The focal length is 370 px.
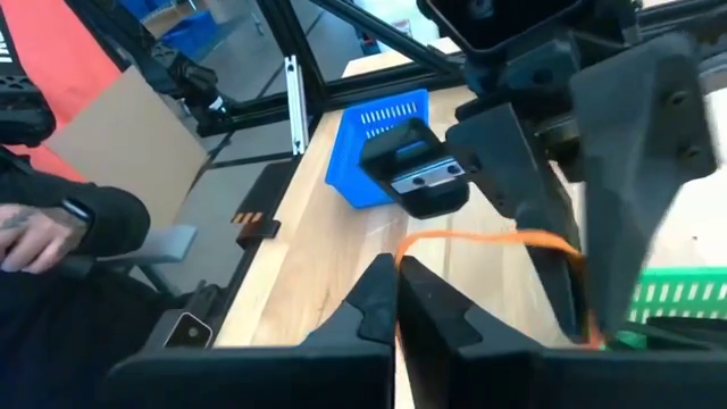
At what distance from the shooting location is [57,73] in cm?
167.5

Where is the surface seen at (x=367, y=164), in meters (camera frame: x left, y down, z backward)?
(-0.001, -0.021, -0.181)

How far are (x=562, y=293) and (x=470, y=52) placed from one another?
96mm

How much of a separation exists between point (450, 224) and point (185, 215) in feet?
6.720

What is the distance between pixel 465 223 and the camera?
36.6 centimetres

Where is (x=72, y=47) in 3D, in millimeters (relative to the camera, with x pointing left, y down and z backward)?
(1419, -768, -1754)

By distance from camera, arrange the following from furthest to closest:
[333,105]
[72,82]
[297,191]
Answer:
[72,82]
[333,105]
[297,191]

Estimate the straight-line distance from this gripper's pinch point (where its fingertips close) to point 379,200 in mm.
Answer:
305

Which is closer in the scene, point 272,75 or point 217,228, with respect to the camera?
point 217,228

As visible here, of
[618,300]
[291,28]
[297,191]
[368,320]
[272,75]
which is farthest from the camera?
[272,75]

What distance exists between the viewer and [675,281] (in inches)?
8.57

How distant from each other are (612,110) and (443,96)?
17.99 inches

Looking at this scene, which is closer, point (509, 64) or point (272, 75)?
point (509, 64)

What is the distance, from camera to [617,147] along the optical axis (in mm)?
107

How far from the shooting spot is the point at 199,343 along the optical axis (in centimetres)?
34.9

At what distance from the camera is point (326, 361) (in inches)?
1.36

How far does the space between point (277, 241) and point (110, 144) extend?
1886mm

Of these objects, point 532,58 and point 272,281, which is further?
point 272,281

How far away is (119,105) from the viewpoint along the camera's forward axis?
76.87 inches

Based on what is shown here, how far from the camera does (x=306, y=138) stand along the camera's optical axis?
1.897ft

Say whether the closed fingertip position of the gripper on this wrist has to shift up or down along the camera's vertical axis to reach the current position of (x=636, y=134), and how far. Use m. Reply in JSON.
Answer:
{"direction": "up", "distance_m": 0.039}

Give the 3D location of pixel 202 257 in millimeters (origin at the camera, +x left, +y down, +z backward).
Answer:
(783, 244, -1754)

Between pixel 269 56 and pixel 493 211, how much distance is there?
3.179 meters

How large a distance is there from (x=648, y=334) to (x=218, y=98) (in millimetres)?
709

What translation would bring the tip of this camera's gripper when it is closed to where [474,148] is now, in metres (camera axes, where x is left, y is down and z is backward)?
(-0.030, -0.041, -0.030)

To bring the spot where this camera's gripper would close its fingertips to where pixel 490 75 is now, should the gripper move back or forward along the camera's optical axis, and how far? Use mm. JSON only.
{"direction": "forward", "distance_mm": 39}

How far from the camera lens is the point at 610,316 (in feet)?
0.317
